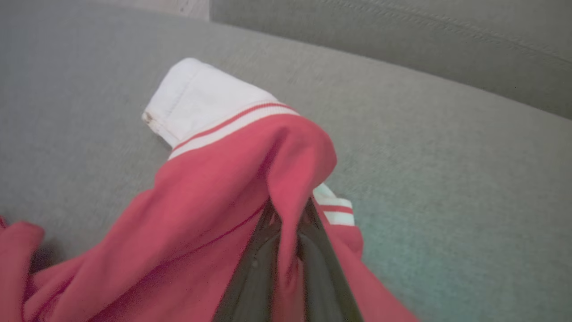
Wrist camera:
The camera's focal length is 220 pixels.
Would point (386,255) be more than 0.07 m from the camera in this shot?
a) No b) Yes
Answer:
b
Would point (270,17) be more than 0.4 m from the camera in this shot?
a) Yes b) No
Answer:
b
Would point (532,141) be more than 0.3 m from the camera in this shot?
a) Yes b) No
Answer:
b
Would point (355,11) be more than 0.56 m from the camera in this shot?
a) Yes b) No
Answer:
b
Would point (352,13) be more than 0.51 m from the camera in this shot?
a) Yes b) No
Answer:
b
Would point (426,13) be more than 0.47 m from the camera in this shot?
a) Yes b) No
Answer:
b
